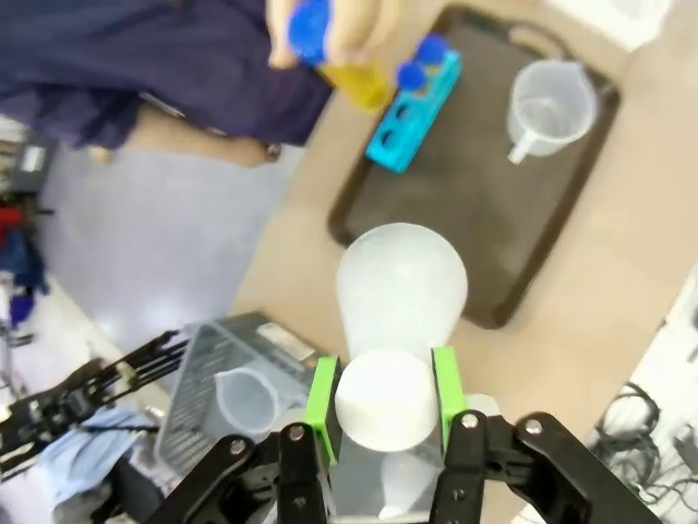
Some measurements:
the spot at (339, 127) → the translucent white conical flask at (402, 286) length	43cm
depth of the spot at (48, 235)	210cm
range the spot at (48, 235) to the spot at (75, 156)	59cm
the translucent white conical flask at (402, 286) camera range	19cm
the spot at (60, 367) camera depth	220cm
the spot at (75, 156) distance from viewpoint	196cm
